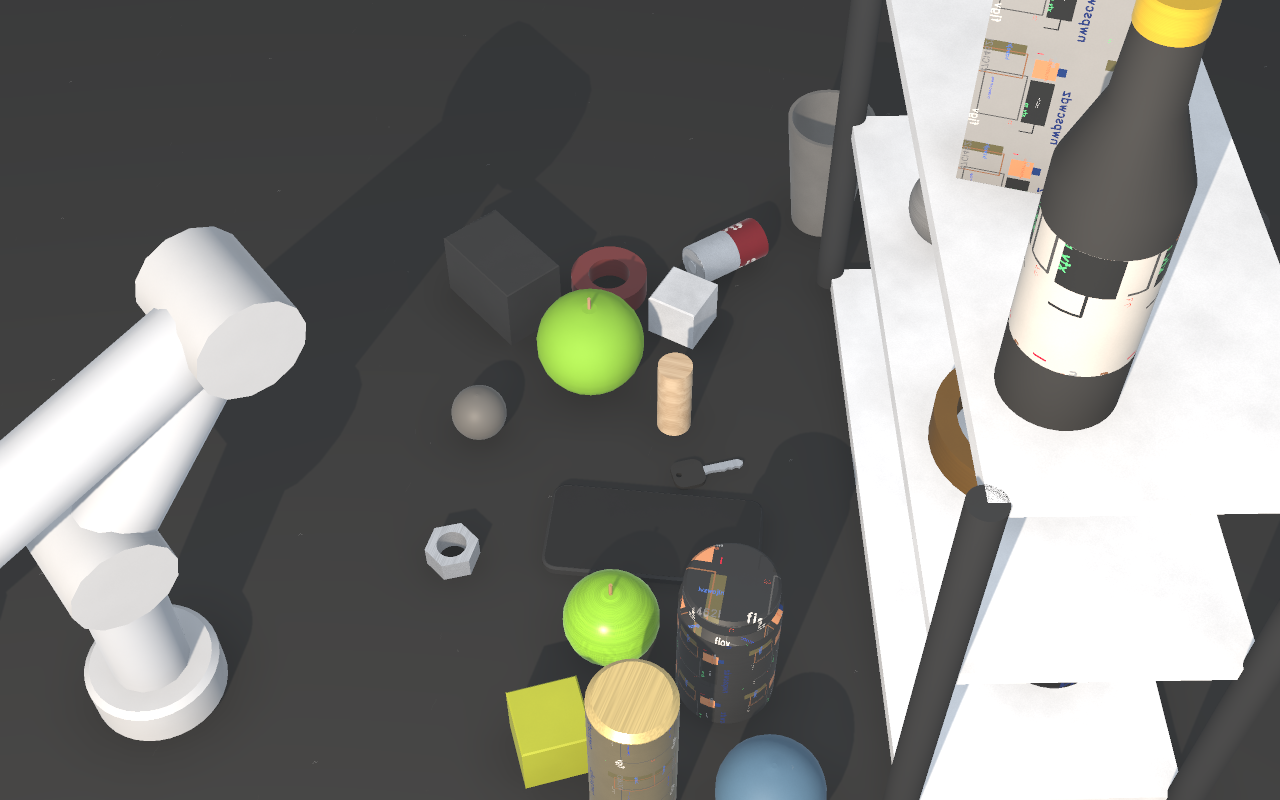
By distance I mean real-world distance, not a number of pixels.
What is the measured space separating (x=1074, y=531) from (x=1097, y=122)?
33.2cm

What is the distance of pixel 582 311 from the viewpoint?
1139 millimetres

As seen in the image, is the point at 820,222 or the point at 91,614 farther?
the point at 820,222

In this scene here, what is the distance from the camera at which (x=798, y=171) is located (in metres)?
1.241

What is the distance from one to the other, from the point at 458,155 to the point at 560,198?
0.338 ft

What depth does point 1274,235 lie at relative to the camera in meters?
1.291

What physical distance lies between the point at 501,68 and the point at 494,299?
0.320 meters

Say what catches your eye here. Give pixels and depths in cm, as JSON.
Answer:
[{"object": "cylinder", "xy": [674, 394], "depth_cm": 112.3}, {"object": "can", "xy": [632, 732], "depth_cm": 86.2}]

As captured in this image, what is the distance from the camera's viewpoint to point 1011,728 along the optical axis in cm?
99.8

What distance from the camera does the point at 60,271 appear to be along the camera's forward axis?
4.147 feet

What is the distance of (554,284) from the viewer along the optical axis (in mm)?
1202

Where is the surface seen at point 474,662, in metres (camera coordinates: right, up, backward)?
(-0.109, -0.172, -1.041)

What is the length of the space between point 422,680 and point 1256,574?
22.41 inches

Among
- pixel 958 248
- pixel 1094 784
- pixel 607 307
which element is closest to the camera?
pixel 958 248

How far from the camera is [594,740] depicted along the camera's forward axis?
2.887ft

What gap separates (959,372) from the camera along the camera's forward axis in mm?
780

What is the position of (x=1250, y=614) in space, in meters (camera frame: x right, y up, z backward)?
(0.410, -0.144, -1.064)

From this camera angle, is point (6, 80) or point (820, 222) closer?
point (820, 222)
